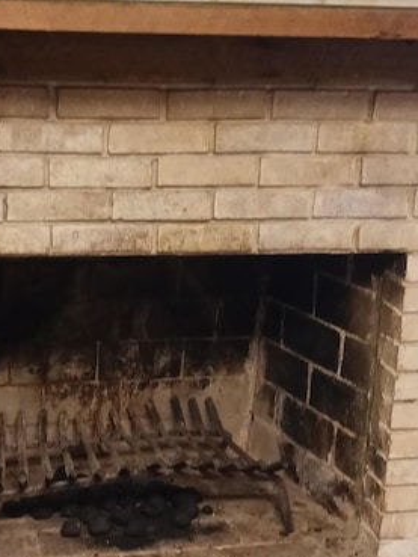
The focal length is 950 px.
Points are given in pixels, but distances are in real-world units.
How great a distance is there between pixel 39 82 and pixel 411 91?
730 mm

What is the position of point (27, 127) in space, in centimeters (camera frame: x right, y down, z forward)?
(-33, -28, 172)

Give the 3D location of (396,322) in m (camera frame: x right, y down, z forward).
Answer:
(0.39, 0.09, 2.05)

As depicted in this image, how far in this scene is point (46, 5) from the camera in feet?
4.98

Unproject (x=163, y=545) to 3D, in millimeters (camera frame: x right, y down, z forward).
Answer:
(-101, 589, 2103)

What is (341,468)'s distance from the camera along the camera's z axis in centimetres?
227

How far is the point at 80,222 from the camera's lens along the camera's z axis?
1783mm

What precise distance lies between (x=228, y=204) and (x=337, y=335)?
1.79 ft

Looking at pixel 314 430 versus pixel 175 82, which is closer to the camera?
pixel 175 82

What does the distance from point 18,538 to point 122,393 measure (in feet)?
1.60

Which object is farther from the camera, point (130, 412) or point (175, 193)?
point (130, 412)

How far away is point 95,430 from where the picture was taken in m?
2.38

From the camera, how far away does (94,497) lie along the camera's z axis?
221 centimetres

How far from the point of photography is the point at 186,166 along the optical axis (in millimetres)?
1819

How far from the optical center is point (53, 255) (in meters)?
1.78

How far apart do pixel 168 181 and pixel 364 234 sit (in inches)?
16.7

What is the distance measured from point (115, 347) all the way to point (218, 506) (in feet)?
1.51

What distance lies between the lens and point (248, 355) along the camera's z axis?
8.31 feet

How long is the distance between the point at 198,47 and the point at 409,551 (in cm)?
118

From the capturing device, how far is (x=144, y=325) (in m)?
2.39
